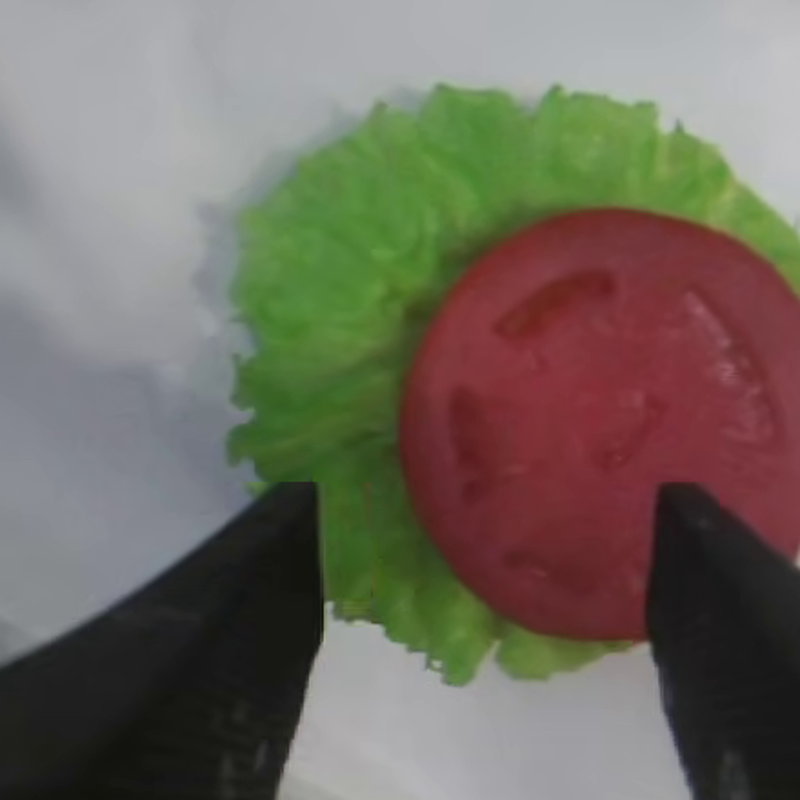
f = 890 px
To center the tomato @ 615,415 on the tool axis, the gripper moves 0.9 inches right and 0.0 inches up.
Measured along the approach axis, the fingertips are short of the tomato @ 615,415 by 1.7 inches.
